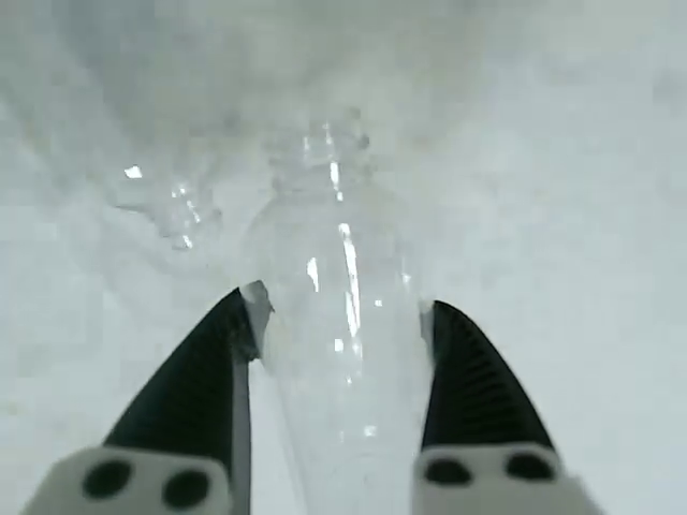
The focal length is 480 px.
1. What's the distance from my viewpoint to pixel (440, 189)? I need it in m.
Approximately 0.176 m.
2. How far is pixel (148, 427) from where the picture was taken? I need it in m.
Pixel (148, 427) sits about 0.085 m away.
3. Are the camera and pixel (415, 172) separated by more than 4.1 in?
yes
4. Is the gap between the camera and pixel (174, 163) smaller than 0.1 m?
no
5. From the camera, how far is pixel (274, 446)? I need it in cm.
I'd estimate 22.0 cm.
